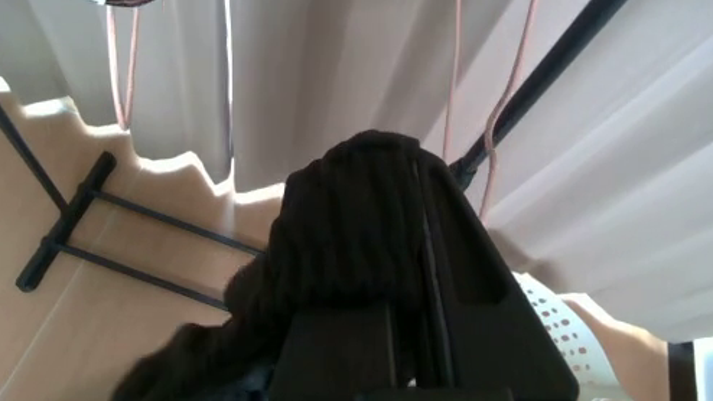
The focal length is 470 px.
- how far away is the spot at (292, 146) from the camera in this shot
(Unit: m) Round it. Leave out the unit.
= 1.20
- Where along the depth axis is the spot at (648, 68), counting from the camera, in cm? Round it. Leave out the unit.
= 65
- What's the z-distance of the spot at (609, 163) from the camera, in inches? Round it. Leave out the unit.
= 34
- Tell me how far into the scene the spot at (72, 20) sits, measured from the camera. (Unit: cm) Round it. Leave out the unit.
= 97
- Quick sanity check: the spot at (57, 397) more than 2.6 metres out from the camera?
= nope
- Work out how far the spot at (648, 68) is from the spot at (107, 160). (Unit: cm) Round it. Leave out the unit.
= 131
